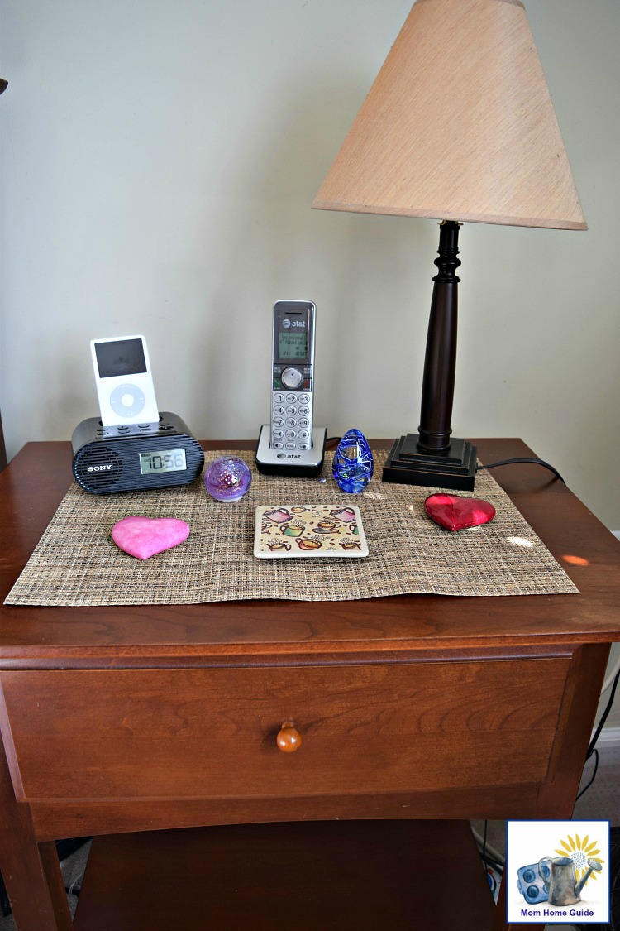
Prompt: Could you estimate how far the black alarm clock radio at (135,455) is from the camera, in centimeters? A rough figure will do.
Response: Approx. 100cm

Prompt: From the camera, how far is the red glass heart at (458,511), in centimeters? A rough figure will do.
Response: Approx. 96cm

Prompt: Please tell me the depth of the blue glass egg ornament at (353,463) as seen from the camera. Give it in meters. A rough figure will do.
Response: Approx. 1.00m

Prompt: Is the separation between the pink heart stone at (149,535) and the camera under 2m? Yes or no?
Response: Yes

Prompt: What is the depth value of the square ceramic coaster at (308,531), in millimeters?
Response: Approx. 925mm

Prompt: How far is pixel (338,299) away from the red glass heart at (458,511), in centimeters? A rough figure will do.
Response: Approx. 38cm

